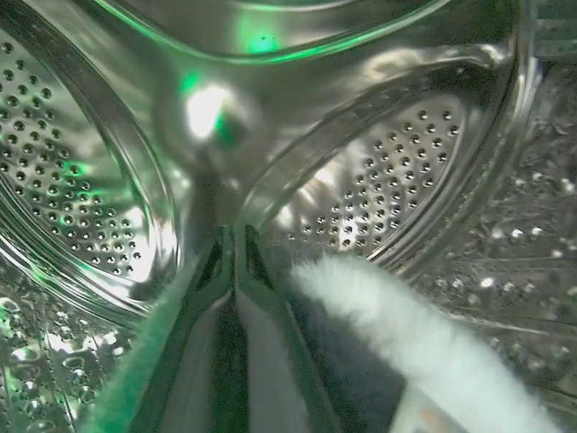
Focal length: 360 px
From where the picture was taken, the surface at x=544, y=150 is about 266 mm away.
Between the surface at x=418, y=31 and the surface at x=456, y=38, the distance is 29 mm.
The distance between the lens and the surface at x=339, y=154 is 347 mm.
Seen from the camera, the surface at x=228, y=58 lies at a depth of 285 mm.
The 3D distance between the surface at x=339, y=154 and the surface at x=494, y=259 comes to 154 mm.
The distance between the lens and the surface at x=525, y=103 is 281 mm.
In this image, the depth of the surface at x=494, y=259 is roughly 284 mm.
